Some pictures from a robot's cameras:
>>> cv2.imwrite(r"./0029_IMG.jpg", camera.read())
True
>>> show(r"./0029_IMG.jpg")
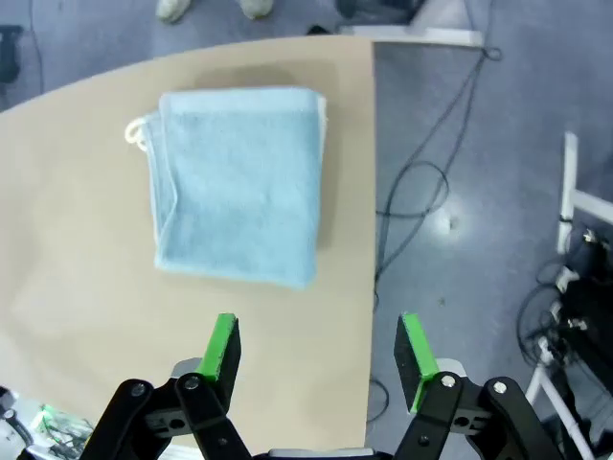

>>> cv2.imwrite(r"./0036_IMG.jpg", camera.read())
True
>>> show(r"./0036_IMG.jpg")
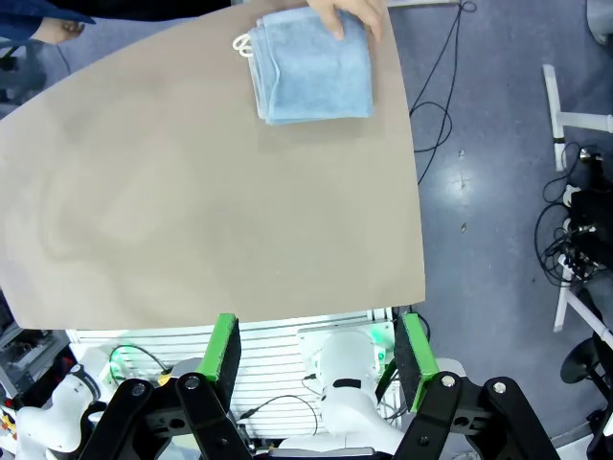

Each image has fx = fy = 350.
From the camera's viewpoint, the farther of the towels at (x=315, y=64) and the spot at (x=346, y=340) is the spot at (x=346, y=340).
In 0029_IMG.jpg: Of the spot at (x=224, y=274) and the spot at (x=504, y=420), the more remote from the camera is the spot at (x=224, y=274).
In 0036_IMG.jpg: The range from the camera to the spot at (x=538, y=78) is 47.8 inches.
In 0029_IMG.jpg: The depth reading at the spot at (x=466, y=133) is 44.7 inches.
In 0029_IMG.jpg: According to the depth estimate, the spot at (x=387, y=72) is 43.4 inches from the camera.
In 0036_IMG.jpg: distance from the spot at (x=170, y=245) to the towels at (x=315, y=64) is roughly 17.2 inches
